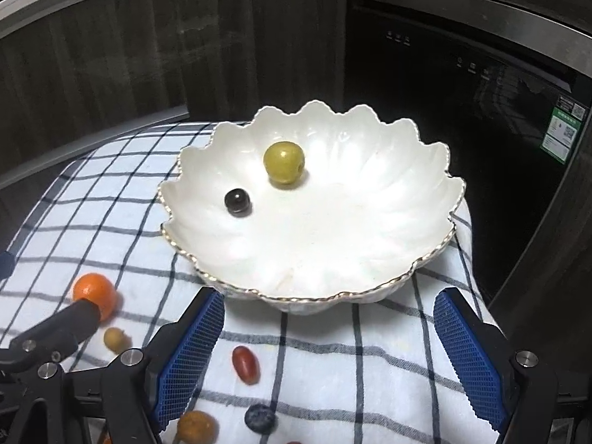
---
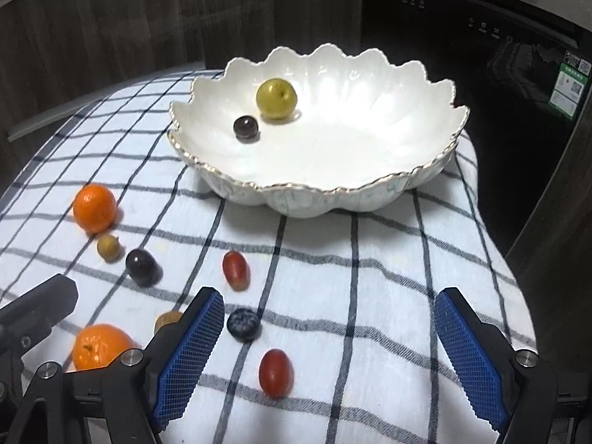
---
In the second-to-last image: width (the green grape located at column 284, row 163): 4.6 cm
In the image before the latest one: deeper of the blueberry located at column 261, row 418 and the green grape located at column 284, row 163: The green grape
